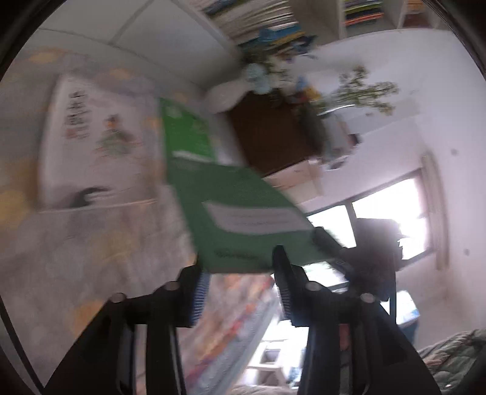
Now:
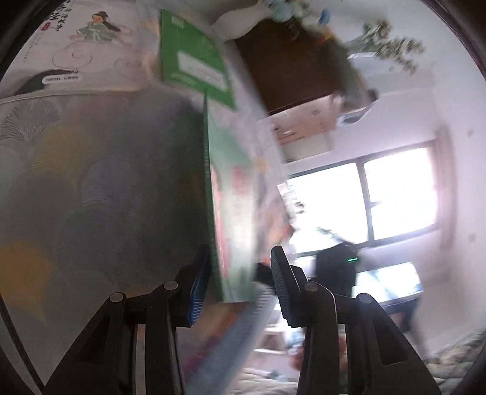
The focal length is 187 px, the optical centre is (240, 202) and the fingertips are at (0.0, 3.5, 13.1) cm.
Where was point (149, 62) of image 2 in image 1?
[157, 170]
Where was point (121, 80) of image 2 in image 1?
[140, 195]
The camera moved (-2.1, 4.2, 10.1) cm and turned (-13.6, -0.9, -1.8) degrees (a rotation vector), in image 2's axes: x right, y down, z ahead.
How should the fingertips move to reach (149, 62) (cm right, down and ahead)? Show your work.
Same point in image 1: (157, 170)
Lens distortion: too large to triangulate
Depth by eye: about 15.2 cm
Right of the camera: about -10.5 cm
Down from the camera: about -16.2 cm
From the fingertips = (right, down, depth) - fingertips = (-10.5, -16.2, 15.2) - (0.0, 3.5, 13.1) = (-10.5, -19.7, 2.1) cm
Would closing now pinch that exact spot? no
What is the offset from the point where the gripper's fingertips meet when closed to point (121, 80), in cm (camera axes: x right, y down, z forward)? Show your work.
Same point in image 1: (140, 195)
Lens distortion: too large to triangulate
Depth by eye: about 12.0 cm
Right of the camera: about -11.2 cm
Down from the camera: about -11.3 cm
From the fingertips = (right, down, depth) - fingertips = (-11.2, -11.3, 12.0) - (0.0, 3.5, 13.1) = (-11.2, -14.8, -1.1) cm
Would closing now pinch that exact spot? no
